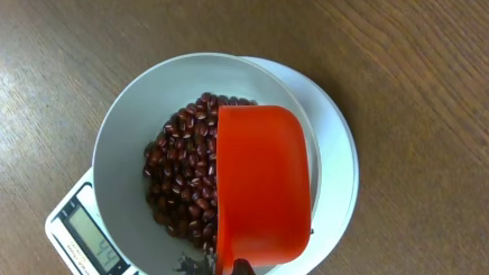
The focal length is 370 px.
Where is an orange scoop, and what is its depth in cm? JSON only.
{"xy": [264, 173], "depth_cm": 10.8}
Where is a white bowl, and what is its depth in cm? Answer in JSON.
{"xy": [193, 74], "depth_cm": 20.4}
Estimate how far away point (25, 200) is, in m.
0.308
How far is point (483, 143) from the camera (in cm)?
22.8
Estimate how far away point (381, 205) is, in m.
0.240
